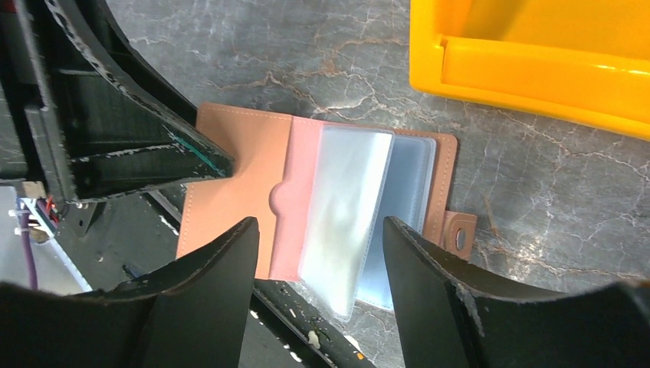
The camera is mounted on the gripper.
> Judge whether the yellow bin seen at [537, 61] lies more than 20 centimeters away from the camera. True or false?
false
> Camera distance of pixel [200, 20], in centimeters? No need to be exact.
Looks like 26 centimeters.
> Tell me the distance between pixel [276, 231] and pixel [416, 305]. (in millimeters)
Looks like 123 millimeters.
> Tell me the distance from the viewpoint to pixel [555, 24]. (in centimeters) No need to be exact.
Close to 16 centimeters.
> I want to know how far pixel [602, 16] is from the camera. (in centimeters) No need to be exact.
Roughly 15 centimeters from the viewpoint.
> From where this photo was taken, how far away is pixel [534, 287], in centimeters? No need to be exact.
It's roughly 7 centimeters from the lens.
